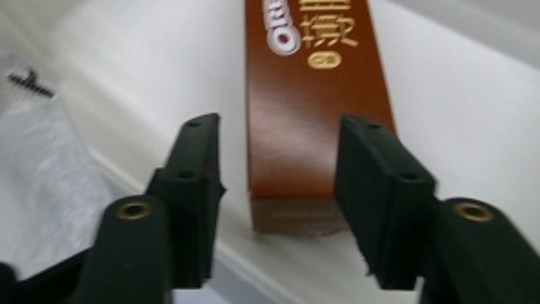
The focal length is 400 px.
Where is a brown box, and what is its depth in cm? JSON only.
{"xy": [313, 68], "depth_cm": 15.8}
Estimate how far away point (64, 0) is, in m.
0.238
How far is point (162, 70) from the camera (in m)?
0.221
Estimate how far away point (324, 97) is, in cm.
15.2
